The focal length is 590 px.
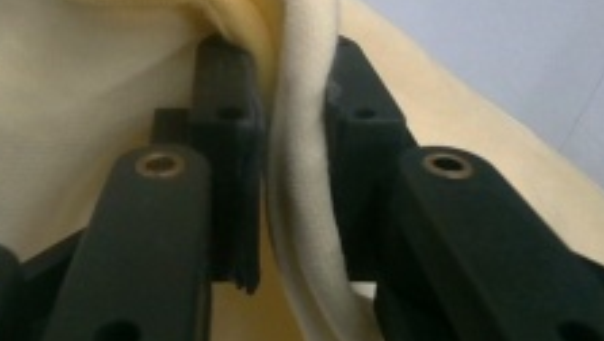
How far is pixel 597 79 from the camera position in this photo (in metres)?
0.33

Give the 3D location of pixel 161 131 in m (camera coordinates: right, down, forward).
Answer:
(-0.024, -0.007, 0.096)

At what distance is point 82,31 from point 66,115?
1.6 centimetres

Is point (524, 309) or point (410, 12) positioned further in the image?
point (410, 12)

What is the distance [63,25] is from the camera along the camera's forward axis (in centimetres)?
10.5

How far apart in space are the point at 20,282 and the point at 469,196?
0.181 ft

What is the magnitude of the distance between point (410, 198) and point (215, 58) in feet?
0.15

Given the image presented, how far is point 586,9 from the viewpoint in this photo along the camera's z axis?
1.170 feet

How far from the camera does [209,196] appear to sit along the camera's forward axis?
0.248 ft

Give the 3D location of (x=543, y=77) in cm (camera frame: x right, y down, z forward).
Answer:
(11.9, -4.7, 30.8)

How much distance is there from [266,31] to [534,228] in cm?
5.9

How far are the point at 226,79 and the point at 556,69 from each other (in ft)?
0.86

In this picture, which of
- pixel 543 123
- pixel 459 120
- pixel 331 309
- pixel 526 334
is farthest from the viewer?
pixel 543 123

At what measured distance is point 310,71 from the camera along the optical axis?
0.10 meters

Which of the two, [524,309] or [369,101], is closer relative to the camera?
[524,309]

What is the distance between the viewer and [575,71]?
323 mm

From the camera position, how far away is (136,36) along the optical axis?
0.11 m

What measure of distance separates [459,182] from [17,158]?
0.257 ft

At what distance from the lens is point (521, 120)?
283 millimetres

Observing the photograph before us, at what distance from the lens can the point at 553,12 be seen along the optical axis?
340mm

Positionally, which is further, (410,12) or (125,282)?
(410,12)

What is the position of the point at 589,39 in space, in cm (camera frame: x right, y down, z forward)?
(15.9, -7.4, 34.4)

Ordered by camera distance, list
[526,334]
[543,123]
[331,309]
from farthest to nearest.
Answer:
[543,123]
[331,309]
[526,334]
